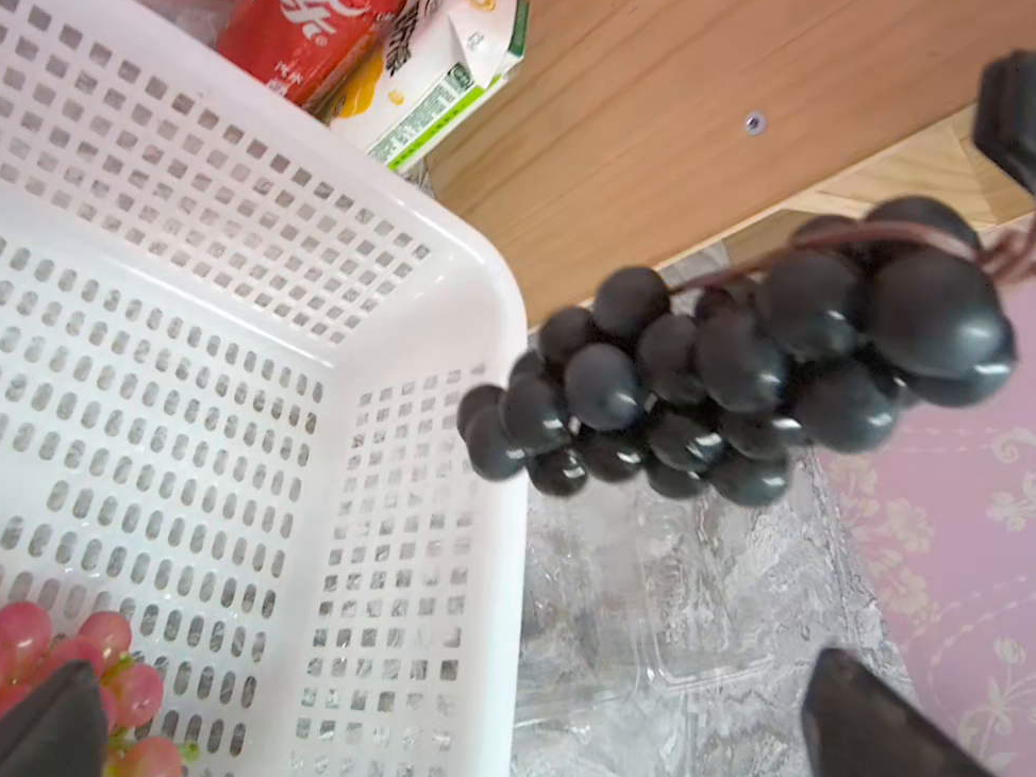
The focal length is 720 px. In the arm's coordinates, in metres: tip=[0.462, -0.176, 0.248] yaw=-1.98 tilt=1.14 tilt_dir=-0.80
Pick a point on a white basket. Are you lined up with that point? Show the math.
White basket: pixel (107, 339)
Going straight down, the gripper lands at: (39, 712)
Gap right in the picture ≈ -0.009 m (measured in the arm's xy plane; from this camera angle, the point appears right of the landing spot)
Gap up in the picture ≈ 0.130 m
Picture right, in the arm's axes = (cos(yaw), sin(yaw)) = (cos(-1.98), sin(-1.98)) = (-0.398, -0.917)
Picture up, in the arm's axes = (-sin(yaw), cos(yaw)) = (0.917, -0.398)
Move = gap right · picture right + gap up · picture up = -0.009 · (-0.398, -0.917) + 0.130 · (0.917, -0.398) = (0.123, -0.043) m
Target = tip + move = (0.462, -0.176) + (0.123, -0.043) = (0.585, -0.219) m
Length of the move = √(0.123² + (-0.043)²) = 0.130 m
Lined up (within 0.02 m)? 0.130 ≥ 0.02, so no
